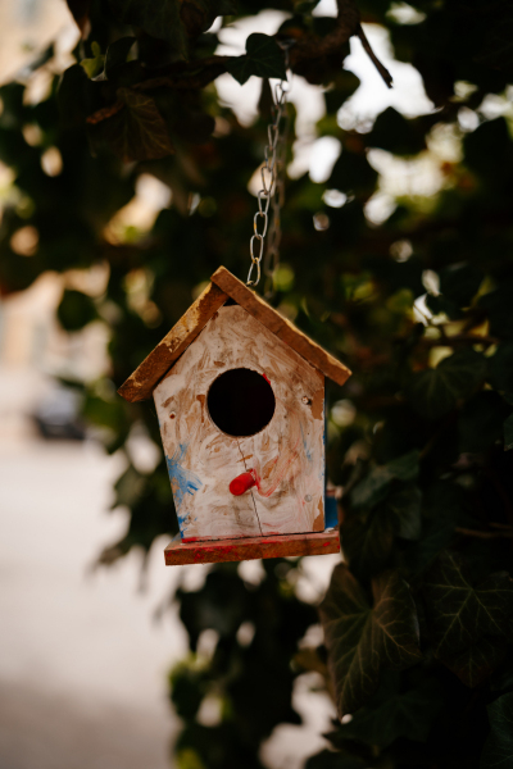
Please tell me the depth of the ivy leaf at [367, 633] as seen from the camera. Answer in a sentence.

Its depth is about 38.6 cm.

Please tell me the depth of point [476, 591] as seen from the camera. Answer in a sentence.

Its depth is about 37.1 cm.

Please tell me the depth of the wooden base of birdhouse at [250, 547] as seen from the camera. Answer in a sentence.

Its depth is about 37.9 cm.

